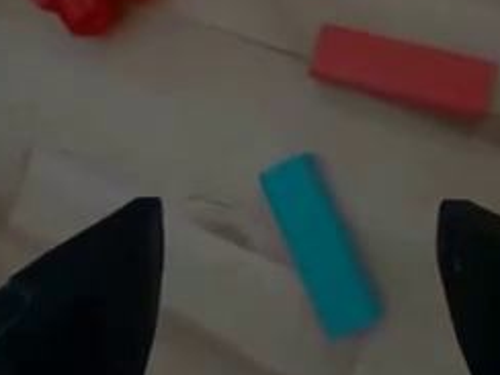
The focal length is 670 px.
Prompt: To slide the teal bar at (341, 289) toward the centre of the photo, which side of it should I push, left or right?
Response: right

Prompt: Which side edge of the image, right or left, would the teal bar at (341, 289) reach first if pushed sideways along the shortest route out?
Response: right

